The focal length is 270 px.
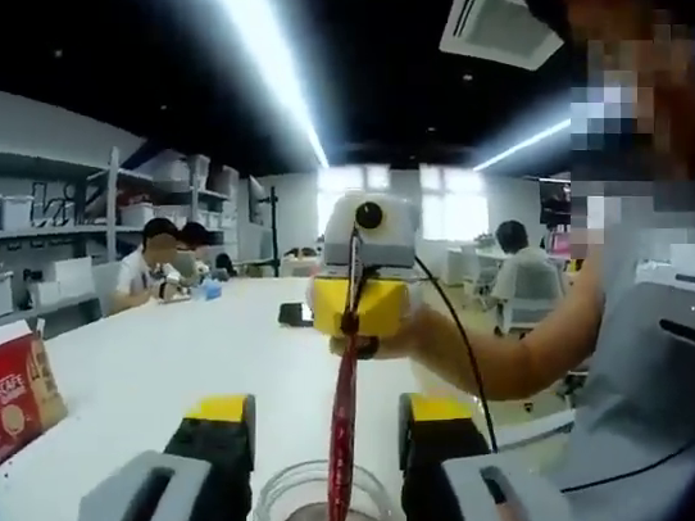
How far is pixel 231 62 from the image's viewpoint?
186.6cm

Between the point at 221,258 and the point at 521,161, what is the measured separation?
5.90 m

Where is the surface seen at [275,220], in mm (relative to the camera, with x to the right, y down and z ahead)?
(-610, -344, 2224)

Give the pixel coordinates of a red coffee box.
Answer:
(0, 395)

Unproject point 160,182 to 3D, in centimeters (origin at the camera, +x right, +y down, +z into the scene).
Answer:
(-213.9, -92.7, 250.8)

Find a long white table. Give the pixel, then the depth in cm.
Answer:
[139,385], 39.5 cm

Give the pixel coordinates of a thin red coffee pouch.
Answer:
[343, 438]

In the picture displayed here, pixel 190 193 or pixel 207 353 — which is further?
pixel 190 193

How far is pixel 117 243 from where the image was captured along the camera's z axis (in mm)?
2141

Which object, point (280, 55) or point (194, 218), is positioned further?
point (194, 218)

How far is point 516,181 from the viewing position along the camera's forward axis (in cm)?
487.1

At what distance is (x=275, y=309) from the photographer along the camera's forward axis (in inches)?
41.30

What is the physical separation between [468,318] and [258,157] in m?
4.35

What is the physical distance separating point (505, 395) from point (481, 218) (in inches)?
211.80

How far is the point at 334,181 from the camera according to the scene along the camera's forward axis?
5.12 m

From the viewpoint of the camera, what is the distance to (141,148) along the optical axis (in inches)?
102.61

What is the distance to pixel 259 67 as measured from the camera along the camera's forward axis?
206.0cm

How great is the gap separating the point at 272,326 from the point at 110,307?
1330 millimetres

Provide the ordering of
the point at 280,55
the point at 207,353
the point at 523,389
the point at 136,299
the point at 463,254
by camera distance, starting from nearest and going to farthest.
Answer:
the point at 523,389 < the point at 207,353 < the point at 136,299 < the point at 280,55 < the point at 463,254

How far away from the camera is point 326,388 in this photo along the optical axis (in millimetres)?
469
